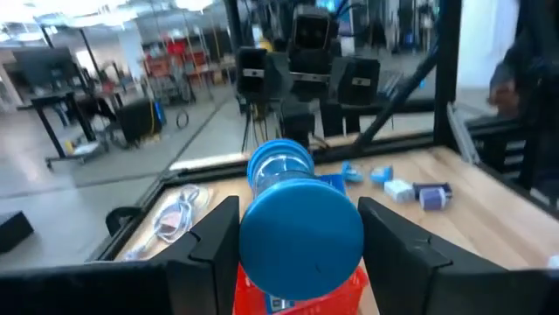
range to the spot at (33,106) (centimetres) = 331
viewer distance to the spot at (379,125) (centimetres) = 70
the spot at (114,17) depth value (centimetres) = 432
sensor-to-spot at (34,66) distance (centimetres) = 320
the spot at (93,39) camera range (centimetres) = 435
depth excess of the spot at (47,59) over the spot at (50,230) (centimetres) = 97
